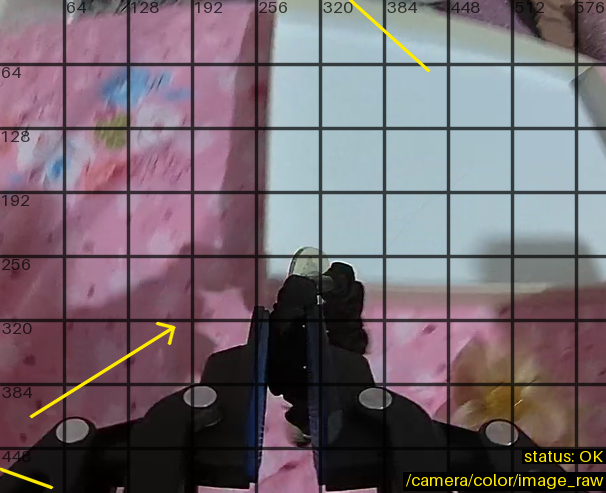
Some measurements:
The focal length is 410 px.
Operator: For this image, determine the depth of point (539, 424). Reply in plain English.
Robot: The camera depth at point (539, 424) is 18 cm.
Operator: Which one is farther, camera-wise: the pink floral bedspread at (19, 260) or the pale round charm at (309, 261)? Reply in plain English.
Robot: Measured from the camera, the farther of the pink floral bedspread at (19, 260) and the pale round charm at (309, 261) is the pink floral bedspread.
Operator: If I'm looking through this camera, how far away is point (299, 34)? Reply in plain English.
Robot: In camera coordinates, point (299, 34) has a depth of 29 cm.
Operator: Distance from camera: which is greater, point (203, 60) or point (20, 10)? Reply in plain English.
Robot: Of point (203, 60) and point (20, 10), the more remote from the camera is point (20, 10).
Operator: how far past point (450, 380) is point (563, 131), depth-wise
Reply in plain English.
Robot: Depth-wise, point (563, 131) exceeds point (450, 380) by 10 cm.
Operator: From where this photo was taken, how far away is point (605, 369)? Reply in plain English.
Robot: The estimated depth of point (605, 369) from the camera is 20 cm.
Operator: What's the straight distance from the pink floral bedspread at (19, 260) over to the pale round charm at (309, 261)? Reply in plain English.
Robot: The segment joining the pink floral bedspread at (19, 260) and the pale round charm at (309, 261) has a length of 15 cm.
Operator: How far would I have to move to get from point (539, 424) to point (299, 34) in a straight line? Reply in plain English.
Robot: The segment joining point (539, 424) and point (299, 34) has a length of 31 cm.
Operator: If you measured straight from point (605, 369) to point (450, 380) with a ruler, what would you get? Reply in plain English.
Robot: The distance separating point (605, 369) and point (450, 380) is roughly 12 cm.
